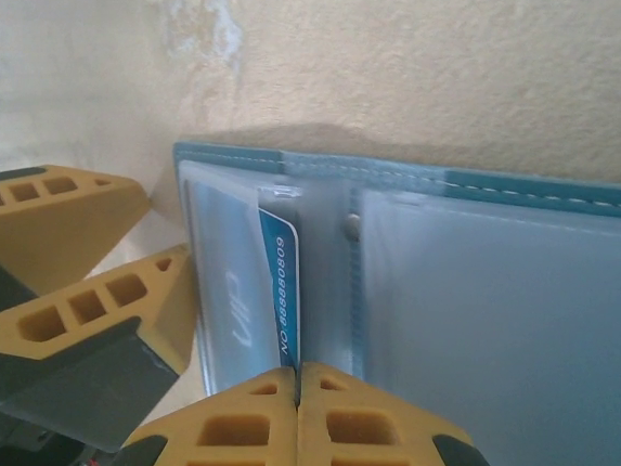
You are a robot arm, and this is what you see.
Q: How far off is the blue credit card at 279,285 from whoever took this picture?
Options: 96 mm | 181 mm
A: 96 mm
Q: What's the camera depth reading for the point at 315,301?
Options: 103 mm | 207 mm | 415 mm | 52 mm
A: 103 mm
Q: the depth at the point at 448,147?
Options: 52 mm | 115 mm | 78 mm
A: 78 mm
